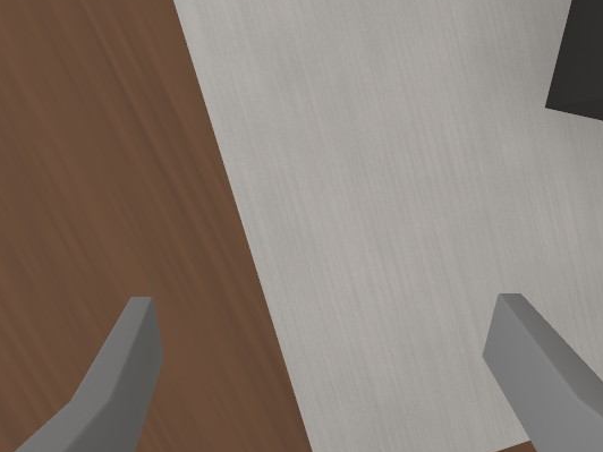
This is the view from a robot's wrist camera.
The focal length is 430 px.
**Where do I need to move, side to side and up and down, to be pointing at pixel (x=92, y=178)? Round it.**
7 centimetres to the left, 2 centimetres up.

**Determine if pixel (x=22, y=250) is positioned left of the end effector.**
Yes.

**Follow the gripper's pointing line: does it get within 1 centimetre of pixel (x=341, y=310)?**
No.

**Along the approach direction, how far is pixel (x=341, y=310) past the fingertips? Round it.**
4 centimetres.

